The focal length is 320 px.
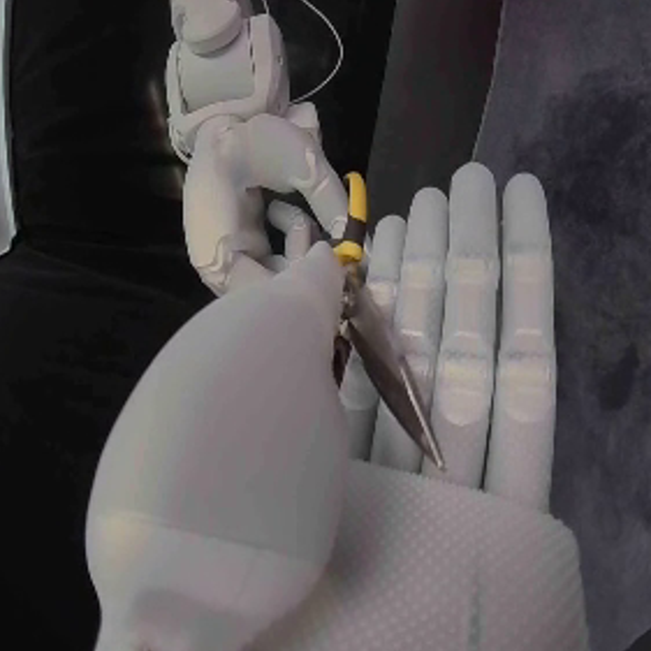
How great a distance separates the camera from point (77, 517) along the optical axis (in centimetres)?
48.2

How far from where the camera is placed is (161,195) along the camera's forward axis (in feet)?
3.877

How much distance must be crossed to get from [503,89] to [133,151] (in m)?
1.347

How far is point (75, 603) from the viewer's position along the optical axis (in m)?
0.371

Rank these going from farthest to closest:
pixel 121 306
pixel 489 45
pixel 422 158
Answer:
pixel 121 306, pixel 422 158, pixel 489 45

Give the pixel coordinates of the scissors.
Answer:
(388,381)

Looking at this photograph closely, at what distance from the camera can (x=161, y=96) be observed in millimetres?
994

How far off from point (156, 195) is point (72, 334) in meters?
0.607

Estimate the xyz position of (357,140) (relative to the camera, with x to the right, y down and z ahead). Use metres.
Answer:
(0.134, -0.585, 1.149)

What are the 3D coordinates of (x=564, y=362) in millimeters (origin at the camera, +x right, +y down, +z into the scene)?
(158, 21, 173)

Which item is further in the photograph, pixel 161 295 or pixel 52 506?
pixel 161 295

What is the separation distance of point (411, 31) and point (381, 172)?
0.243 m

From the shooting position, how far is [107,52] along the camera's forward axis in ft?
2.793

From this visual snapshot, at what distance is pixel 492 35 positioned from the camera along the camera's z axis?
0.252 meters

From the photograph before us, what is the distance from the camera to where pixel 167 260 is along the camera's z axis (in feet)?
3.915

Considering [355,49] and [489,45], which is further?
[355,49]

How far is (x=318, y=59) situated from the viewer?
955 mm

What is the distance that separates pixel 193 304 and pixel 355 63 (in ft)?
3.088
